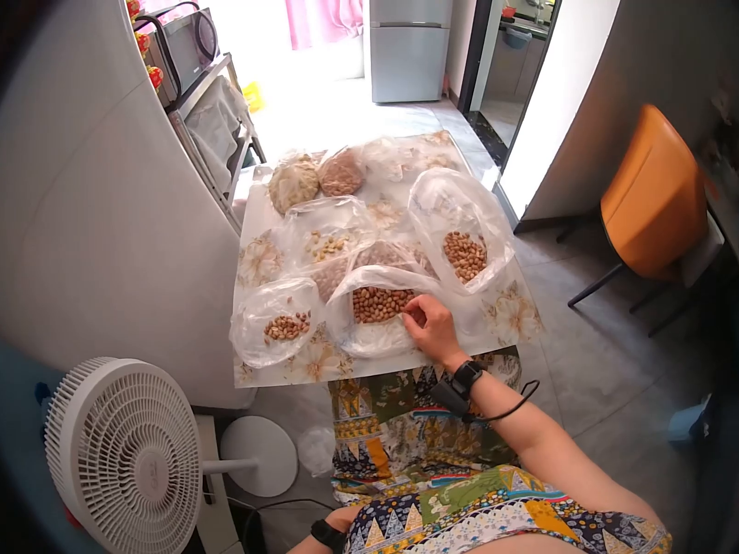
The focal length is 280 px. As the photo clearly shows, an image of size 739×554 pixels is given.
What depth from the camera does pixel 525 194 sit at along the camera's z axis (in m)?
1.064

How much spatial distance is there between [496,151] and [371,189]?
1.312 meters

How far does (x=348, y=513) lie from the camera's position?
1.041ft

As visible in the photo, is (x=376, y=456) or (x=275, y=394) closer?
(x=376, y=456)

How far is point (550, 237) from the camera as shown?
1198 mm

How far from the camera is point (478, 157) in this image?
1.519m

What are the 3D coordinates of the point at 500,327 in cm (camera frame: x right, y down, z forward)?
(24.9, 9.8, 49.6)

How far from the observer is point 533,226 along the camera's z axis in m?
1.155

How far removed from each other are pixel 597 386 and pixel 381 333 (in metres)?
1.097

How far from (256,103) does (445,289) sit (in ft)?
7.378

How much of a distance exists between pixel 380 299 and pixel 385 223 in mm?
184

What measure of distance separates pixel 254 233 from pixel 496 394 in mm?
603

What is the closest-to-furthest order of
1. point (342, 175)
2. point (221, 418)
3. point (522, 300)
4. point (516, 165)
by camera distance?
point (522, 300) < point (342, 175) < point (221, 418) < point (516, 165)

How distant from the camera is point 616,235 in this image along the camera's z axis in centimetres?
71.5

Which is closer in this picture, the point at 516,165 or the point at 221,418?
the point at 221,418

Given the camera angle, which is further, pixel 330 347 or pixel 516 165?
pixel 516 165

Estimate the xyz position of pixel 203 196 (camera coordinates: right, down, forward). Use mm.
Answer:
(-390, -183, 562)

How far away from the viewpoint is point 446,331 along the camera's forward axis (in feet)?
1.462

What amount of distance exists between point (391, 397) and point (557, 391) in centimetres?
81.6

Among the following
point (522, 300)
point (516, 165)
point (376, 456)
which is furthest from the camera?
point (516, 165)

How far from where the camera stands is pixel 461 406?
400 mm

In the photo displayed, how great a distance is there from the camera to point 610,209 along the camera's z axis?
0.730m

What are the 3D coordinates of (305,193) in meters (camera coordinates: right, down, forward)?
(-0.152, -0.194, 0.632)
